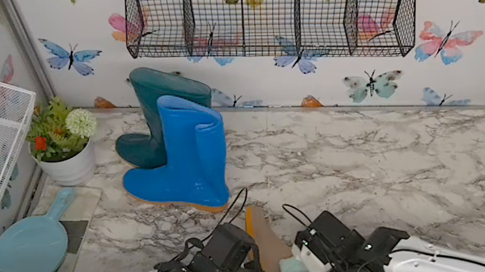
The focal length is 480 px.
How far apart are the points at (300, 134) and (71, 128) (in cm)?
52.8
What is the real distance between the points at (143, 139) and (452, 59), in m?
0.76
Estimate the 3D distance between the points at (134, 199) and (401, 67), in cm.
71.4
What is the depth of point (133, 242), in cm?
99.6
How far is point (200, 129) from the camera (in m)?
0.84
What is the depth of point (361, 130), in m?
1.18
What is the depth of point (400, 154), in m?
1.15
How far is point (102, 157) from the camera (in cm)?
113.5
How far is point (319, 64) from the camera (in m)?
1.18
